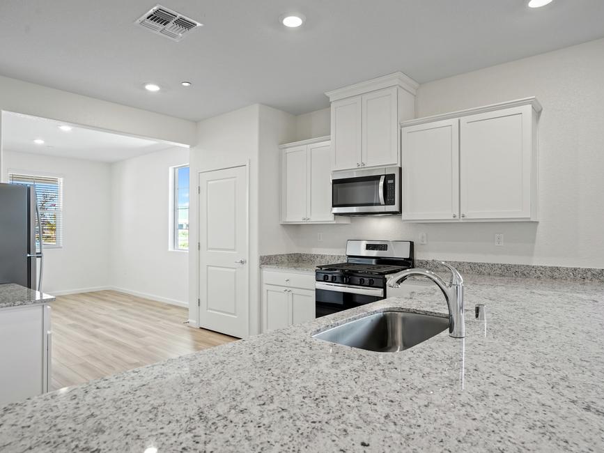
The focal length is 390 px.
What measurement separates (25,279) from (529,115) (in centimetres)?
389

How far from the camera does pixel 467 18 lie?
8.22ft

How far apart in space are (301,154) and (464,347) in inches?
131

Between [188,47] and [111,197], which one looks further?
[111,197]

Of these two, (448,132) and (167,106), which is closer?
(448,132)

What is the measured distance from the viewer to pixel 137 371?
39.6 inches

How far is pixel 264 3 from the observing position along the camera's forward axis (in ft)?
7.68

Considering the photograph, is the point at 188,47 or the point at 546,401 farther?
the point at 188,47

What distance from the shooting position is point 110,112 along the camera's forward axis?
4101 mm

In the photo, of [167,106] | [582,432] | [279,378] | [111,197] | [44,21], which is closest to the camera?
[582,432]

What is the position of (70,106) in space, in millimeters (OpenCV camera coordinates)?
(-2275, -1175, 3802)

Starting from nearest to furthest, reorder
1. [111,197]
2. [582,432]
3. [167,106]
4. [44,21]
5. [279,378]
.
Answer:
[582,432] → [279,378] → [44,21] → [167,106] → [111,197]

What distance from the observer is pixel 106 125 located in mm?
4081

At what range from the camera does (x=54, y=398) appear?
2.77 feet

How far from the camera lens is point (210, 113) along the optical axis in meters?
4.57

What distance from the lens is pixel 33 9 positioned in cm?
236

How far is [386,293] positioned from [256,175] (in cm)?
192

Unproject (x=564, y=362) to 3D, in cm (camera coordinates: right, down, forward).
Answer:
(70, 36, 105)

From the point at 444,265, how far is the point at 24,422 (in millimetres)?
1188

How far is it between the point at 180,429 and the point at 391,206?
116 inches

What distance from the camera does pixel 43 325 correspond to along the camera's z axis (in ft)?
7.28

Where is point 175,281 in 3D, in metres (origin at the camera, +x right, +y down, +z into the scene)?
(-2.05, 0.89, 6.30)

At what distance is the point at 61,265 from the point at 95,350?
12.6 ft
